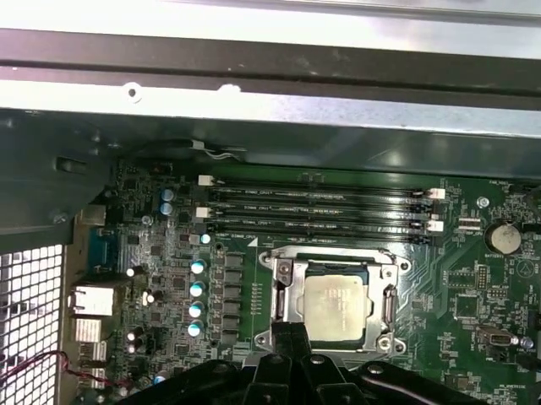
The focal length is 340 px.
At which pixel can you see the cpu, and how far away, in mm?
[337,305], 218 mm

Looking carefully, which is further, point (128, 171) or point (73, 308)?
point (128, 171)

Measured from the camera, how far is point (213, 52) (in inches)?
3.05

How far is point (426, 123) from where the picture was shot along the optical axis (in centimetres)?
7.9

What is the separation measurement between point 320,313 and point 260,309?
40 mm

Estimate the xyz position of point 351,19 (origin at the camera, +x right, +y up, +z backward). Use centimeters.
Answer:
(6.3, 14.2, -25.3)

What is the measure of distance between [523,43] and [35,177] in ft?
1.10

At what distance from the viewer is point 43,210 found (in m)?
0.15

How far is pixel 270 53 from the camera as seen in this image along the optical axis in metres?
0.08

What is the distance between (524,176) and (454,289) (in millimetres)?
87

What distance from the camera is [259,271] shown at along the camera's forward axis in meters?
0.23

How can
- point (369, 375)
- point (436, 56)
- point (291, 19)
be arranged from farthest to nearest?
point (291, 19) → point (369, 375) → point (436, 56)

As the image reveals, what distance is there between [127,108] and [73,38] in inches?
0.80

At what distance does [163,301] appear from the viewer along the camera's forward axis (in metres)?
0.23

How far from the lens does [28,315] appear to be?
6.49 inches

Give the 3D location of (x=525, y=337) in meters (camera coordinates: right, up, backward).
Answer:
(0.175, -0.090, -0.226)

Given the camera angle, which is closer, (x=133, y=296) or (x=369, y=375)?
(x=369, y=375)

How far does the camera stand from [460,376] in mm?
227
